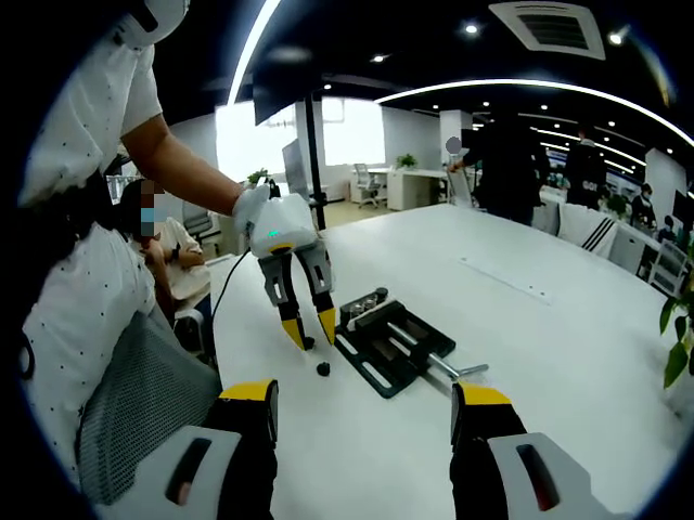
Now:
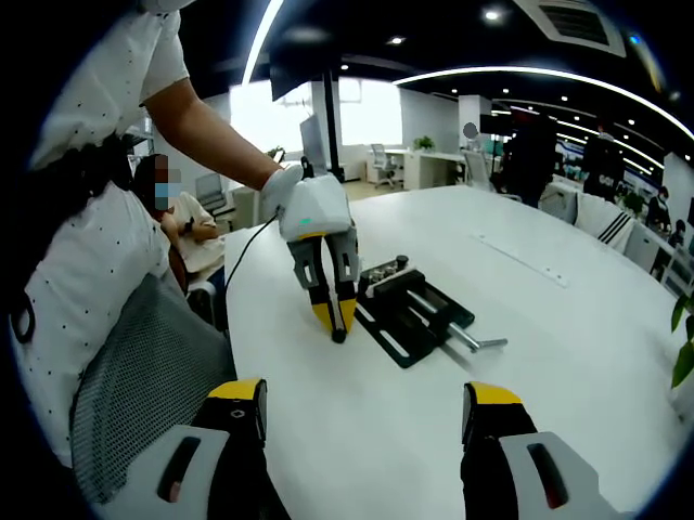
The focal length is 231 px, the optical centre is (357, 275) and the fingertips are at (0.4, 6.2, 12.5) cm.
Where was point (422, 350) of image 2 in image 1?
[404, 380]
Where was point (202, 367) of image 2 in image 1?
[193, 399]
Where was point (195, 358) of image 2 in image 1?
[187, 389]
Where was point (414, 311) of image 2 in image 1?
[395, 342]
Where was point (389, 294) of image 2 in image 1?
[370, 327]
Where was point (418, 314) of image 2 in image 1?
[398, 345]
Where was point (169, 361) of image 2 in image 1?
[162, 394]
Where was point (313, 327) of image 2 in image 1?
[297, 359]
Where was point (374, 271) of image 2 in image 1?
[355, 305]
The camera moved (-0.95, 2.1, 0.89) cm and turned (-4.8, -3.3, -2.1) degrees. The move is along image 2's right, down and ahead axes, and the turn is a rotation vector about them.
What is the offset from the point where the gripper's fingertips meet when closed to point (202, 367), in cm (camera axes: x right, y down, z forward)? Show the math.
Match in image 1: (193, 399)
Lens distortion: too large to triangulate
Depth ≈ 22.1 cm
Right of the camera ≈ -19.2 cm
Down from the camera ≈ 11.5 cm
Offset = (right, down, depth) - fingertips = (-19.2, 11.5, 22.1) - (0.4, 6.2, 12.5) = (-19.6, 5.3, 9.6) cm
Would closing now pinch that exact spot? no
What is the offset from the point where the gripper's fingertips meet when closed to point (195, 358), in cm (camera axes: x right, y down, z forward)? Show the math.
Match in image 1: (187, 389)
Lens distortion: too large to triangulate
Depth ≈ 22.0 cm
Right of the camera ≈ -20.0 cm
Down from the camera ≈ 10.3 cm
Offset = (right, down, depth) - fingertips = (-20.0, 10.3, 22.0) - (0.4, 6.2, 12.5) = (-20.4, 4.1, 9.5) cm
Would closing now pinch that exact spot? no
